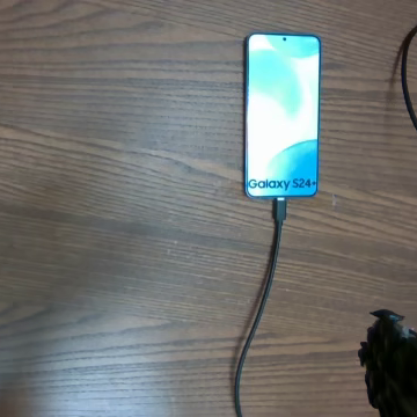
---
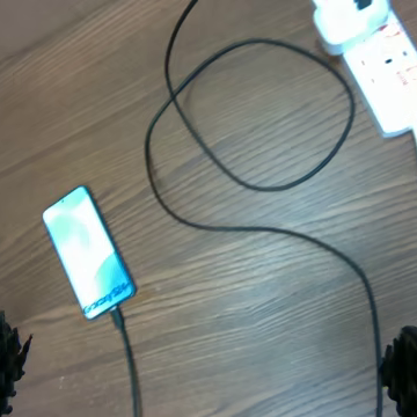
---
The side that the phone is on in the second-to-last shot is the right.
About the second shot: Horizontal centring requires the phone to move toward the right.
